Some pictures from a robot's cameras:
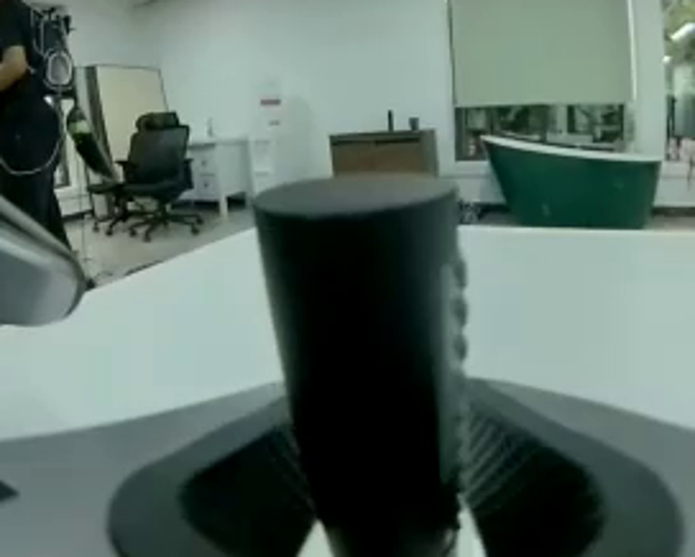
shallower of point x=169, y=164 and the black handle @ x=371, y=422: the black handle @ x=371, y=422
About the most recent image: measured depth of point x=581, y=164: 1.98 metres
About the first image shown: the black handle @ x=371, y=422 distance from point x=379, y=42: 3.52 metres
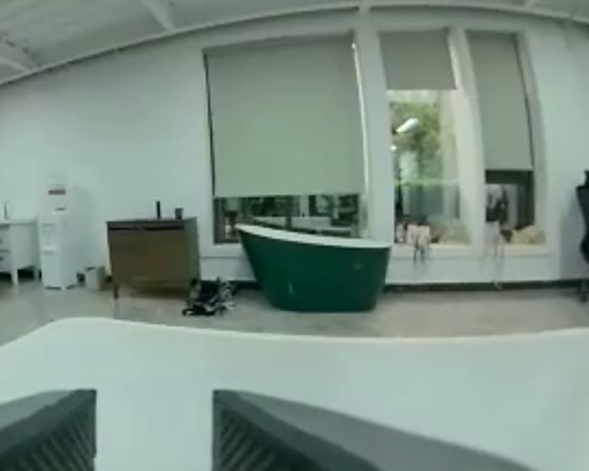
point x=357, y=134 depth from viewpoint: 3.29 metres
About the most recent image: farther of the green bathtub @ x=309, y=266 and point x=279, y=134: point x=279, y=134
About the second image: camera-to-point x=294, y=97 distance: 3.22 metres
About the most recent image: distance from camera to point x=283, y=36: 3.07 metres
